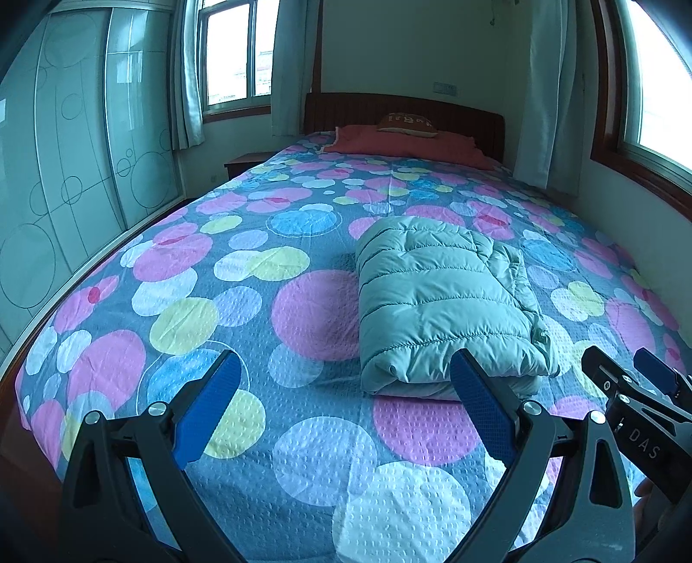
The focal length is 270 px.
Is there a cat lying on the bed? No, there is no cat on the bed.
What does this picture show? A wide-angle view of a bedroom shows black gripper jaws with blue pads in front of a folded, quilted pale green item on a bed with a colorful circle-patterned cover.
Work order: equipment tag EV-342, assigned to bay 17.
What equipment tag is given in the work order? The equipment tag is EV-342.
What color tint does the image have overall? A cool blue-green tint
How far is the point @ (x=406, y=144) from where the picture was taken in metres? 1.354 meters.
